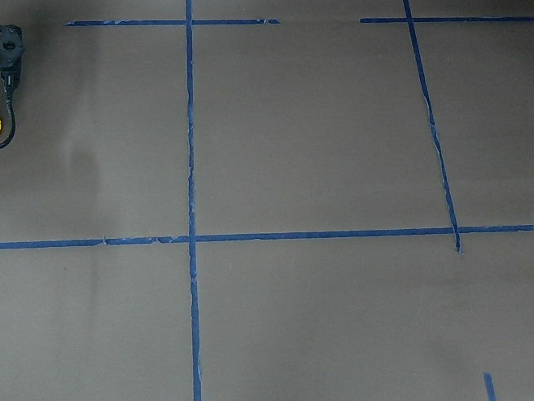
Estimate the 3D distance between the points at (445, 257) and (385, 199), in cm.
12.2
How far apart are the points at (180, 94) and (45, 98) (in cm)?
22.1
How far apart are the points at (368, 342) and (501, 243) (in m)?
0.262
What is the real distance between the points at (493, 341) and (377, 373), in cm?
17.3
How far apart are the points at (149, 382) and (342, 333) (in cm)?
27.3
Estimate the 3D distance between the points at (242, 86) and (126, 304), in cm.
40.3
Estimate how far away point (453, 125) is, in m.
0.933
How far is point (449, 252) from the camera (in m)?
0.845
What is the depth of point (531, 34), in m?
1.018
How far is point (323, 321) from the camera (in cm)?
79.1
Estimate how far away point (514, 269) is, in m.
0.839
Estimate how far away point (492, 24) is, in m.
1.019
